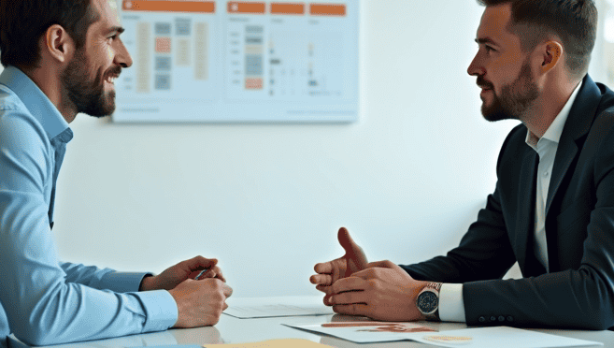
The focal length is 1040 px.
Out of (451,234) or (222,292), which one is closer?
(222,292)

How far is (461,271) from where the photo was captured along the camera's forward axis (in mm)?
2544

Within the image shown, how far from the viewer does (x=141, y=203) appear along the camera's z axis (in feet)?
12.4

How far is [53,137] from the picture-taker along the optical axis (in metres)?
2.05

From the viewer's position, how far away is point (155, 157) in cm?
379

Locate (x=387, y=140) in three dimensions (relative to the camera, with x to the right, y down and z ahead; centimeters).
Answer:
(31, -13, 404)

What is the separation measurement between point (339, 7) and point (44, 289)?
2.47 meters

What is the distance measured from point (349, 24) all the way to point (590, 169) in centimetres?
196

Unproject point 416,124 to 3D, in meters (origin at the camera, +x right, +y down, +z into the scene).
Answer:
(0.43, -0.19, 4.07)

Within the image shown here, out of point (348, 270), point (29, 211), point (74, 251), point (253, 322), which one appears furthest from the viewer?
point (74, 251)

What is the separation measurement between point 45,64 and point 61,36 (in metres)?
0.06

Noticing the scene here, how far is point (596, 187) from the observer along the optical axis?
210cm

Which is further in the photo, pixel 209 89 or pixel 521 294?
pixel 209 89

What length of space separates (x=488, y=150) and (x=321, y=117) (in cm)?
71

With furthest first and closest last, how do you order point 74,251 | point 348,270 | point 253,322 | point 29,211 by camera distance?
point 74,251 → point 348,270 → point 253,322 → point 29,211

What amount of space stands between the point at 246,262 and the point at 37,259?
2.23 meters

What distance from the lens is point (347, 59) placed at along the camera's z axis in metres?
3.95

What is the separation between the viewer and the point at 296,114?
3.90 meters

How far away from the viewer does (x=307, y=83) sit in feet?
12.8

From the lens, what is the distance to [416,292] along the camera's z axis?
6.65 ft

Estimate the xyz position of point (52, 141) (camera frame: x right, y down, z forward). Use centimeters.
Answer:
(-51, -6, 206)

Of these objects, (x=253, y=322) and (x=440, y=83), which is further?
(x=440, y=83)

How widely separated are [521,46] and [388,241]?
175 cm
